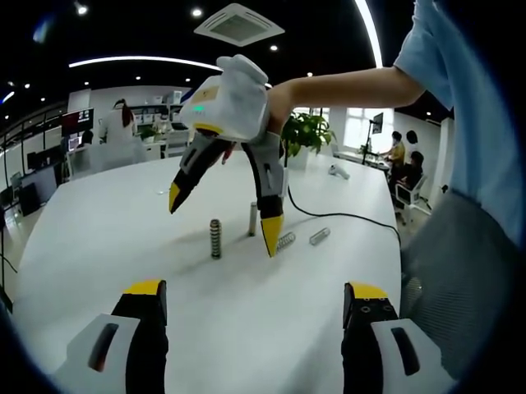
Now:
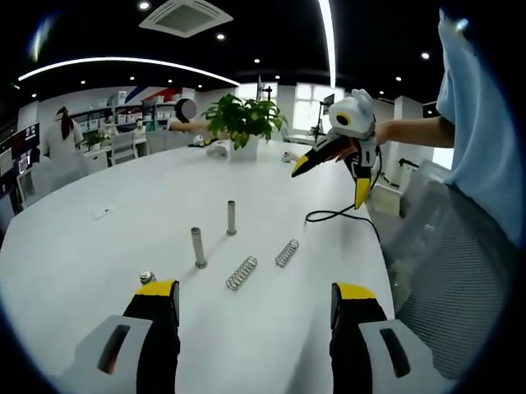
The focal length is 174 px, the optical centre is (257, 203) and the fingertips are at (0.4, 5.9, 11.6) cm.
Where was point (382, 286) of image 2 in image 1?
[394, 285]
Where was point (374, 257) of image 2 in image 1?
[391, 257]
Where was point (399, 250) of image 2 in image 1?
[414, 255]
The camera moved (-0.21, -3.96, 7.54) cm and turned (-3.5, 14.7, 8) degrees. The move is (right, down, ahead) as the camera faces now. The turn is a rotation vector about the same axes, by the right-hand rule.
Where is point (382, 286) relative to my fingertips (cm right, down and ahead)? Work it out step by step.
Same point in image 1: (394, 285)
Lens distortion: too large to triangulate
Depth: about 17.9 cm
Right of the camera: about 17.9 cm
Down from the camera: about 11.9 cm
From the fingertips = (right, down, depth) - fingertips = (17.9, 11.9, 17.9) - (0.4, 5.9, 11.6) = (17.5, 6.0, 6.3) cm
Between the fingers? no
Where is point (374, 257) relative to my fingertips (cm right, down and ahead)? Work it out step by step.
Same point in image 1: (391, 257)
Lens distortion: too large to triangulate
Depth: about 23.5 cm
Right of the camera: about 19.8 cm
Down from the camera: about 9.2 cm
From the fingertips = (right, down, depth) - fingertips = (19.8, 9.2, 23.5) - (0.4, 5.9, 11.6) = (19.4, 3.3, 11.9) cm
Between the fingers? no
